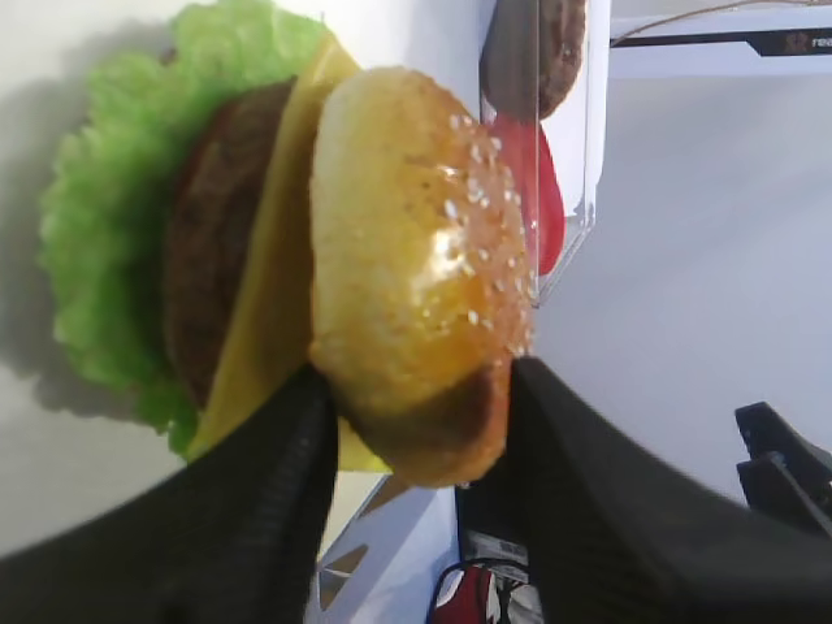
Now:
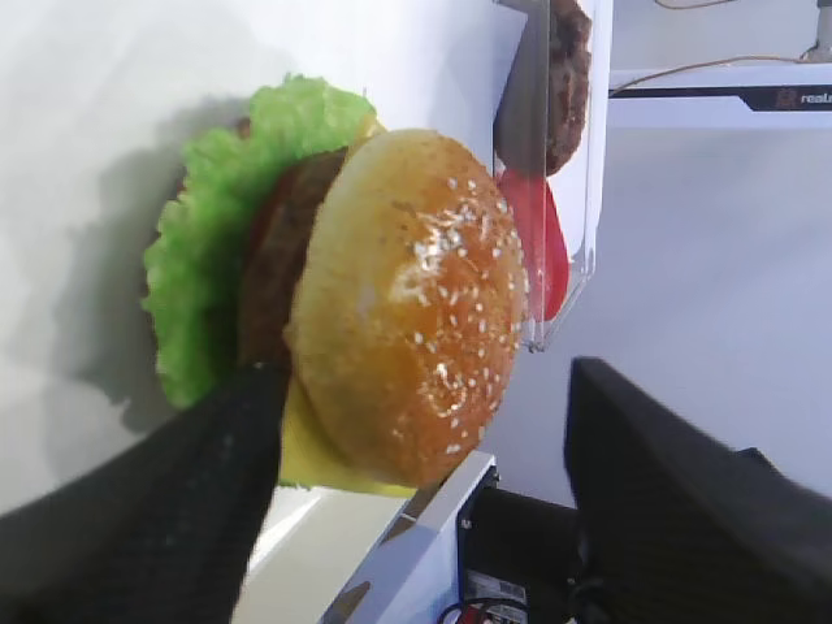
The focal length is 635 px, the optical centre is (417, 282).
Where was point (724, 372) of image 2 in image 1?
[729, 328]
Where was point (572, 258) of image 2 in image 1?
[572, 210]
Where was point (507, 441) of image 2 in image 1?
hidden
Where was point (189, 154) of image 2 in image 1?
[94, 81]
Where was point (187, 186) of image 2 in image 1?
[92, 118]
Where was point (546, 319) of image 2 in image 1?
[541, 273]
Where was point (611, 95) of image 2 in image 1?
[613, 45]
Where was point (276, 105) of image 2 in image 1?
[208, 27]
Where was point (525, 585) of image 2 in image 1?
[526, 544]
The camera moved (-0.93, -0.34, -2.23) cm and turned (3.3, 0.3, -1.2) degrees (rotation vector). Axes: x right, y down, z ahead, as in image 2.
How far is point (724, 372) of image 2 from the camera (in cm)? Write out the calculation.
In image 1: (729, 328)
Lens distortion: small
Without the rotation = (729, 328) rotated by (-3.3, -0.3, 1.2) degrees = (725, 371)
Shift in x = 725 - 724 = 1 px, too small to triangulate
Depth by eye ~ 173.2 cm
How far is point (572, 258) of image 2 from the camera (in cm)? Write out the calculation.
In image 1: (572, 210)
Lens distortion: small
Without the rotation = (572, 210) rotated by (-3.3, -0.3, 1.2) degrees = (569, 250)
Shift in y = 250 - 258 = -8 px, too small to triangulate
Depth by eye ~ 43.6 cm
